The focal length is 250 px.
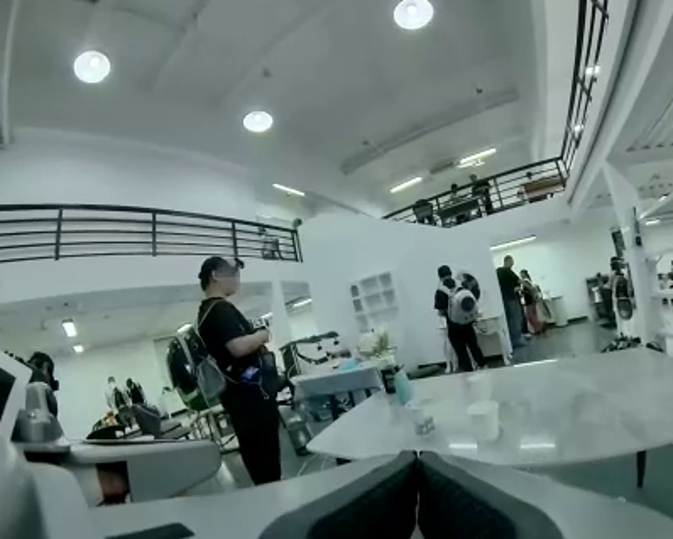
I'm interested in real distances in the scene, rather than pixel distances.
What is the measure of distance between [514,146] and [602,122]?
380.4 cm

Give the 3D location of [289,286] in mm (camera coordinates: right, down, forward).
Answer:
(-966, 333, 5498)

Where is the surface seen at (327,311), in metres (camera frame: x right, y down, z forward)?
(-0.200, 0.824, 5.139)

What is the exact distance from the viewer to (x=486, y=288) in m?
3.54

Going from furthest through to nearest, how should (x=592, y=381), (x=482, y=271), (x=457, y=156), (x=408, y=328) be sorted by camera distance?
(x=457, y=156)
(x=408, y=328)
(x=482, y=271)
(x=592, y=381)

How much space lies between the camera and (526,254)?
4575mm

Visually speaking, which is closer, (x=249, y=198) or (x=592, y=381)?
(x=592, y=381)

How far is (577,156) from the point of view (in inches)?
105.26

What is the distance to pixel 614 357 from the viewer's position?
50.0 centimetres

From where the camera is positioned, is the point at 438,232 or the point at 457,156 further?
the point at 457,156

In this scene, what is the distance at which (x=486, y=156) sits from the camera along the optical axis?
539.6 centimetres

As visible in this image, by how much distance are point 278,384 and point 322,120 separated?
5421mm

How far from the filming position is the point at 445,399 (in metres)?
0.72

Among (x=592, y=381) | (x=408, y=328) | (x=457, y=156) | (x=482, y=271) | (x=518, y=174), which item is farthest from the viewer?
(x=457, y=156)

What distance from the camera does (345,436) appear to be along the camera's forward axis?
664mm

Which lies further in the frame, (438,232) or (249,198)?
(249,198)

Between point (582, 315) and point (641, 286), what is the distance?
9.730ft

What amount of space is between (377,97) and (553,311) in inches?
228.05

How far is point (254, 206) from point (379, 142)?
3.31 metres

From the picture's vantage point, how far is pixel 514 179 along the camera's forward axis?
4607 mm

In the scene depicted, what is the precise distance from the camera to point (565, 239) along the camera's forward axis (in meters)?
4.10

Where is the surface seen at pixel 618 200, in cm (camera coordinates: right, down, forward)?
(297.2, -102.2, 178.3)

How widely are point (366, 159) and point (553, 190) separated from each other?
4.51 m
